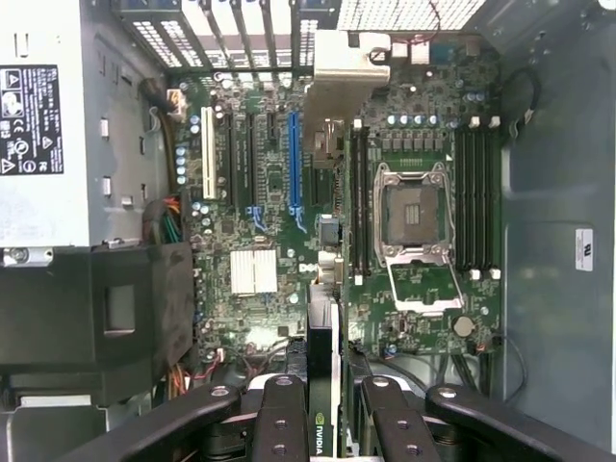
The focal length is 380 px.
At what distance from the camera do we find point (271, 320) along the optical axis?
0.378m

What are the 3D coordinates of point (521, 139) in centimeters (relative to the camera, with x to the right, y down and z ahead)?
(20.0, -9.0, 35.1)

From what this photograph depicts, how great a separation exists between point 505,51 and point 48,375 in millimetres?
419

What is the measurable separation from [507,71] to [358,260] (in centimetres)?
23.1

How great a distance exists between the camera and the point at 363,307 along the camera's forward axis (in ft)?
1.245

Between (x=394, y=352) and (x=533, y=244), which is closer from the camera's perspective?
(x=533, y=244)

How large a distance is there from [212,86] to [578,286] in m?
0.358

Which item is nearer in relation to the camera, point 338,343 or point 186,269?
point 338,343

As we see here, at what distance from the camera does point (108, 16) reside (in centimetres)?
25.5

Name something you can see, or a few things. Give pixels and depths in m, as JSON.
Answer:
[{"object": "gpu", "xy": [324, 380], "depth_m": 0.128}, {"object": "empty CPU socket", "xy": [414, 220], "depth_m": 0.376}, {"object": "power supply", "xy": [47, 144], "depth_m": 0.223}, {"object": "white sticker", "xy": [583, 248], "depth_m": 0.273}]

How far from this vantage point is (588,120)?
0.267 m

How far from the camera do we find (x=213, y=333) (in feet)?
1.237

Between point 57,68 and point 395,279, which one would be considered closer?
point 57,68

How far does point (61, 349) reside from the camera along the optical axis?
0.228 metres

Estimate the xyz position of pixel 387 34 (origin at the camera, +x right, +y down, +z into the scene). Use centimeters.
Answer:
(7.2, -18.0, 33.6)

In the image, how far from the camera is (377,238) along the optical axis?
375 millimetres

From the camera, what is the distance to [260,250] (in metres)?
0.373

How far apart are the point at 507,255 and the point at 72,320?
37.1 centimetres
